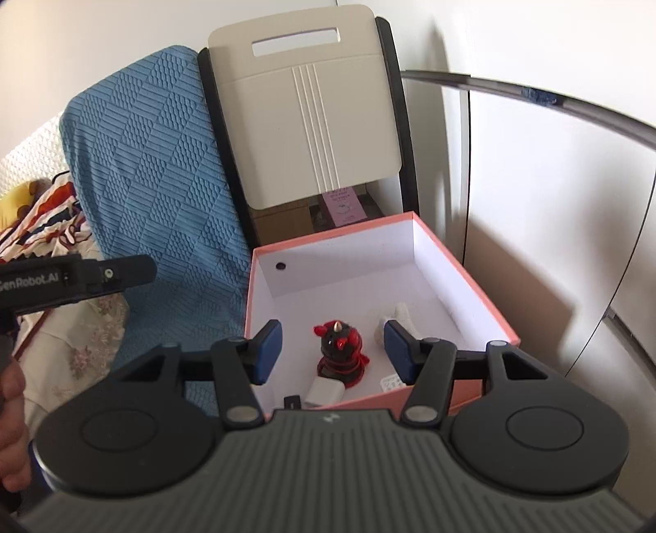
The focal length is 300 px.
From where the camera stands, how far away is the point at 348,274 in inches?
22.16

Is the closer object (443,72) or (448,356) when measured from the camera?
(448,356)

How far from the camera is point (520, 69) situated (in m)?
0.292

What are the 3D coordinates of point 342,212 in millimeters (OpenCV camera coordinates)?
(37, -187, 1303)

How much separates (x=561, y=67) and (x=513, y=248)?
29.8cm

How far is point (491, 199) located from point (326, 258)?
0.307 m

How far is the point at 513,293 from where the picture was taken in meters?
0.462

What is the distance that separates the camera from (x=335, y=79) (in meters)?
0.414

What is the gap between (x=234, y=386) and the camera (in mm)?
65

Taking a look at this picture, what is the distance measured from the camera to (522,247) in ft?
1.359

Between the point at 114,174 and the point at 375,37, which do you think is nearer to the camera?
the point at 375,37

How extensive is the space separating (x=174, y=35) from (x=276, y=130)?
856mm

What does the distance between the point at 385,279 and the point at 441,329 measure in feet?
0.496

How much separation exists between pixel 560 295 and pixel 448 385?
15.93 inches

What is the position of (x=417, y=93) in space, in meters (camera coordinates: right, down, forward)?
(0.177, -0.346, 0.568)

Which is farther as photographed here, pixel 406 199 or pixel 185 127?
pixel 406 199

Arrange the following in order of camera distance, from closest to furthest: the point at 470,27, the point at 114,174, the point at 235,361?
the point at 235,361 < the point at 470,27 < the point at 114,174

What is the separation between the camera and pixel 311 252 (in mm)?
526

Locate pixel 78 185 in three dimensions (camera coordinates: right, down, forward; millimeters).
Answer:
(-489, -135, 419)

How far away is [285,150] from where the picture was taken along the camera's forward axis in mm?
464

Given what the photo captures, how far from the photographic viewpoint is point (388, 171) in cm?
51.6

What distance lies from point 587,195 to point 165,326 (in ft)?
2.355

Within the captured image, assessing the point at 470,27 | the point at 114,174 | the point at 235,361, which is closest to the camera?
the point at 235,361
